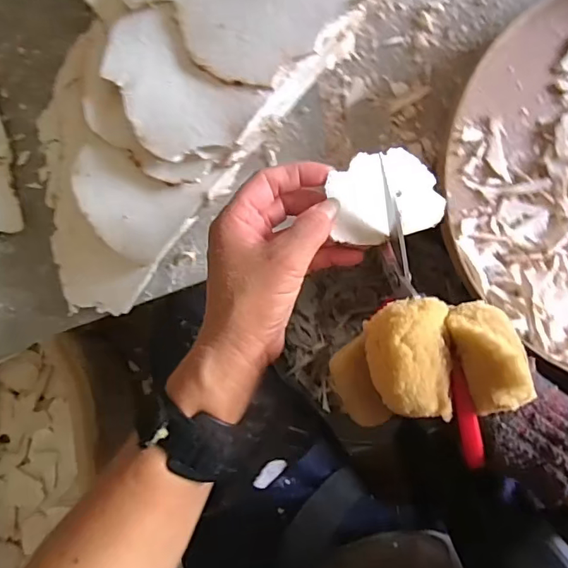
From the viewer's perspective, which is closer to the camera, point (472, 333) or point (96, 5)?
point (472, 333)

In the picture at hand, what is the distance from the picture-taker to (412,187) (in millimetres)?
315

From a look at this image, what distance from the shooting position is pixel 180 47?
1.156 ft

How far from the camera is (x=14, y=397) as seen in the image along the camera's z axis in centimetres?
84.5

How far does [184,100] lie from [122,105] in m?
0.049

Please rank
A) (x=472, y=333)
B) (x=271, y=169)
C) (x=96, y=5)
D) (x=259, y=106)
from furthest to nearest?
(x=96, y=5) > (x=259, y=106) > (x=271, y=169) > (x=472, y=333)

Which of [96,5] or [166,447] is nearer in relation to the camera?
[166,447]

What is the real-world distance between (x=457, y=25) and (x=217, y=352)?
33.5 cm

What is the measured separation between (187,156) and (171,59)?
2.72 inches

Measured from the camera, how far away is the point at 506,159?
1.269 ft

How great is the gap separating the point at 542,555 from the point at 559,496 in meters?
0.030

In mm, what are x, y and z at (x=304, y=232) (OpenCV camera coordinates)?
(12, -29, 281)

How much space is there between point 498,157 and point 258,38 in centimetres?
20.3

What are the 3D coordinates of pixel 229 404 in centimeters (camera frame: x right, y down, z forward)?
(-3.0, 6.6, 27.8)

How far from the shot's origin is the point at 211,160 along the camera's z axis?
1.196 ft

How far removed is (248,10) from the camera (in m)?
0.342

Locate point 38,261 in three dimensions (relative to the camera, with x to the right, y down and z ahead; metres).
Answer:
(-0.216, -0.021, 0.447)

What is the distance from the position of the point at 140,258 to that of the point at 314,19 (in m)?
0.214

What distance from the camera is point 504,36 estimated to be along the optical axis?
0.375m

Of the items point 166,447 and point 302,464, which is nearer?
point 166,447

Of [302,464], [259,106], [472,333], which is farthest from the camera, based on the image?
[302,464]

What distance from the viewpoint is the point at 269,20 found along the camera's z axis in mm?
339

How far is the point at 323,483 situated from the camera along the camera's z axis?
42.0 centimetres
